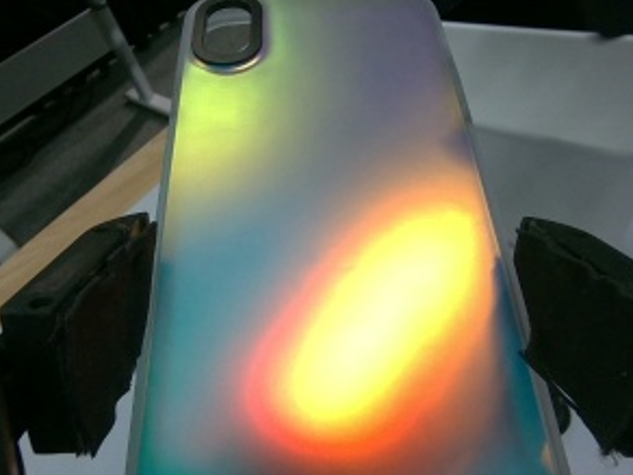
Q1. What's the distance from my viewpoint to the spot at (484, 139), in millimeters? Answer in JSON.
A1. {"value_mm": 251}

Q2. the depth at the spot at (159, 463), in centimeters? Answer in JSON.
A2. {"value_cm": 7.0}

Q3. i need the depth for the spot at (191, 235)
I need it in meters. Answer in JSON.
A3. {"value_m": 0.086}

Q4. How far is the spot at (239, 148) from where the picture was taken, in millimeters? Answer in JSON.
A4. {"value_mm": 95}

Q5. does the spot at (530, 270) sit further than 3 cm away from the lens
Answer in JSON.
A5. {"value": true}

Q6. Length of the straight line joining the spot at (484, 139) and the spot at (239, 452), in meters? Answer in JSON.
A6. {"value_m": 0.222}

